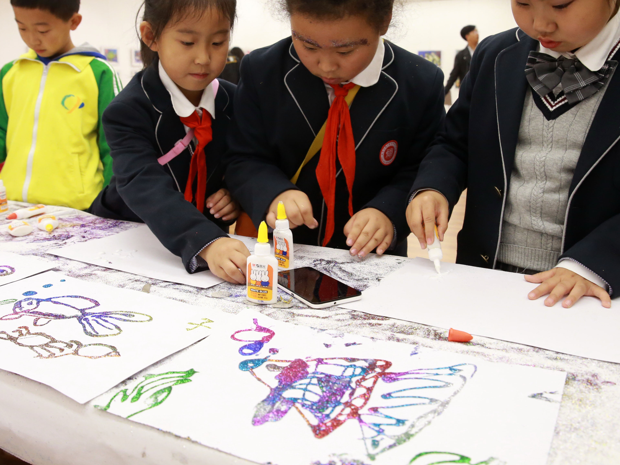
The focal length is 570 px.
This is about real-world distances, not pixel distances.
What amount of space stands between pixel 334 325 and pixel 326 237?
496 mm

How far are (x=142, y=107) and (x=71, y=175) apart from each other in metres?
0.50

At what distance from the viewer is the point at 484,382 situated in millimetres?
617

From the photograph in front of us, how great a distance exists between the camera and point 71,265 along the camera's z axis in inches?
40.6

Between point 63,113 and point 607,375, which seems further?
point 63,113

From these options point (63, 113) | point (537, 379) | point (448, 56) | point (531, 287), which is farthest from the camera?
point (448, 56)

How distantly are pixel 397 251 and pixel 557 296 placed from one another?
497 millimetres

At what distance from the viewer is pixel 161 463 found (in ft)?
1.73

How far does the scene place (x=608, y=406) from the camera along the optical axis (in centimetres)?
58

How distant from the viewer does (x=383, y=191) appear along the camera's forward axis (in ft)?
3.76

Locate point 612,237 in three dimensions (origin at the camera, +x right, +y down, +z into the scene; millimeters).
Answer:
(447, 6, 871)

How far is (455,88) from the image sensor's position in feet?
29.5

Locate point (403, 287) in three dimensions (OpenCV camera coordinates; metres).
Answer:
(0.15, 0.09, 0.92)

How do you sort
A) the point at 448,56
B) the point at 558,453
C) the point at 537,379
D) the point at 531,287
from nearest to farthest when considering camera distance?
the point at 558,453 → the point at 537,379 → the point at 531,287 → the point at 448,56

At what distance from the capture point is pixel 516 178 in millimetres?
1072

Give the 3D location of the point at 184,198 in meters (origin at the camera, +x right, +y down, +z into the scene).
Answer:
(-0.24, -0.06, 1.08)

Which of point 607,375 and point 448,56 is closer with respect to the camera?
point 607,375

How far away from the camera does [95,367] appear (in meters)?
0.64

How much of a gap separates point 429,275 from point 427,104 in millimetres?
409

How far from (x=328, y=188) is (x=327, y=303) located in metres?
0.38

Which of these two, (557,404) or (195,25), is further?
(195,25)

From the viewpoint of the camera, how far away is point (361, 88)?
3.78 feet

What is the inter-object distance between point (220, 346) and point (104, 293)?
0.91ft
